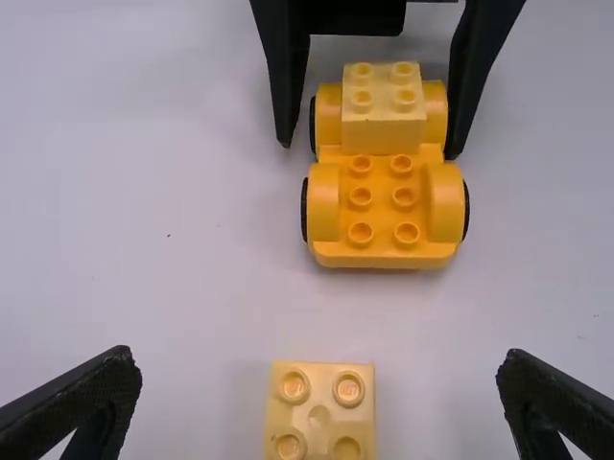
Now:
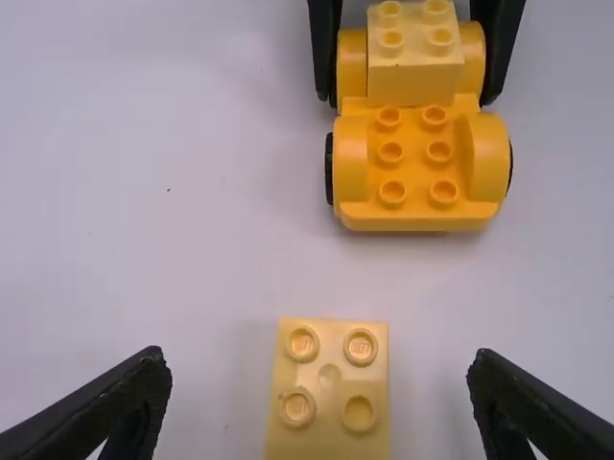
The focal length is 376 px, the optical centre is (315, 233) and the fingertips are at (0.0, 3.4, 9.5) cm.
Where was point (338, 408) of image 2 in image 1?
[327, 448]
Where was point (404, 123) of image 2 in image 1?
[374, 170]
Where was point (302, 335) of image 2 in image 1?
[294, 378]
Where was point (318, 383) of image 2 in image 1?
[309, 424]
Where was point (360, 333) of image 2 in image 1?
[347, 376]
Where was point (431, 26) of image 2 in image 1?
[398, 86]
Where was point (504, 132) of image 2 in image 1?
[460, 181]
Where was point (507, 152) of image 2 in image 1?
[462, 198]
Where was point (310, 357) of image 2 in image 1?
[301, 399]
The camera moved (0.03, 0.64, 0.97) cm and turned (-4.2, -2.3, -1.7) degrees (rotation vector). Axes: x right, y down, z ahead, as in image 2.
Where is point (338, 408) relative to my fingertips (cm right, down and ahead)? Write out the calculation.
In image 1: (327, 448)
Lens distortion: small
Corrected for the turn = (327, 448) rotated by (4.2, 2.3, 1.7) degrees = (336, 414)
Disparity in y = 414 - 408 = 6 px, too small to triangulate
Depth ≈ 9.7 cm
Right of the camera = (x - centre x) * depth / focal length = (338 - 315) * 9.7 / 376 = 0.6 cm
Down from the camera = (y - centre y) * depth / focal length = (408 - 233) * 9.7 / 376 = 4.5 cm
From the fingertips = (right, down, depth) - fingertips = (0.6, 4.5, 9.7) - (0.0, 3.4, 9.5) = (0.6, 1.1, 0.2) cm
Would the fingertips close on that exact spot? maybe
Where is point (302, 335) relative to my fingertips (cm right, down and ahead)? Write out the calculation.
In image 1: (294, 378)
Lens distortion: small, but there's too little parallax to triangulate reliably
Depth ≈ 10.7 cm
Right of the camera = (x - centre x) * depth / focal length = (302 - 315) * 10.7 / 376 = -0.4 cm
Down from the camera = (y - centre y) * depth / focal length = (335 - 233) * 10.7 / 376 = 2.9 cm
From the fingertips = (right, down, depth) - fingertips = (-0.4, 2.9, 10.7) - (0.0, 3.4, 9.5) = (-0.4, -0.5, 1.2) cm
Would the fingertips close on that exact spot? maybe
